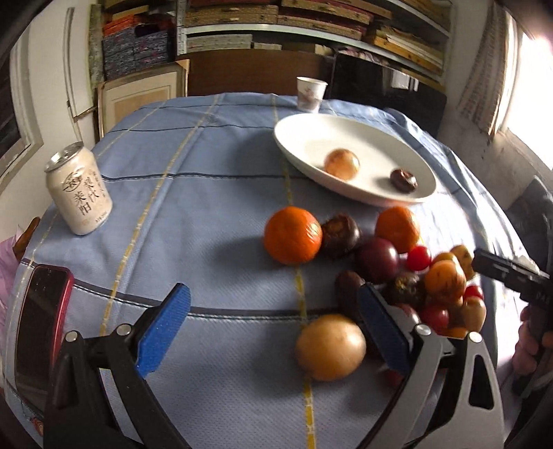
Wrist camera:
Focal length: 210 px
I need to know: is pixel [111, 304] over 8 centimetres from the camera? yes
